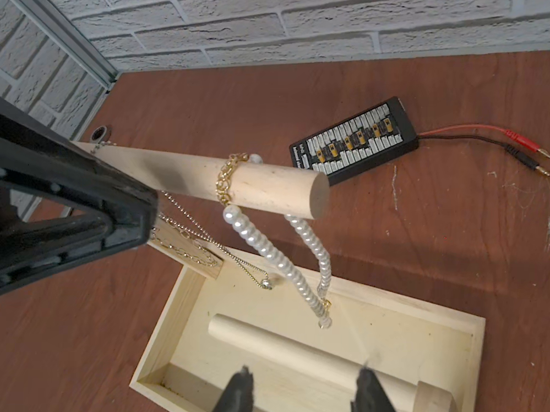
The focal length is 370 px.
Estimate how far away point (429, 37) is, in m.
0.469
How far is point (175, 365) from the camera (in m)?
0.393
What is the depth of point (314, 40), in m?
0.534
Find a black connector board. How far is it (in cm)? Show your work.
Pixel: (369, 139)
Endpoints: (342, 122), (364, 171)
Apparent size = √((364 - 342)² + (171 - 122)²) = 54 px
Real size ≈ 6.6 cm
Distance = focal length · real size / apparent size = 370 · 6.6 / 54 = 45.2 cm
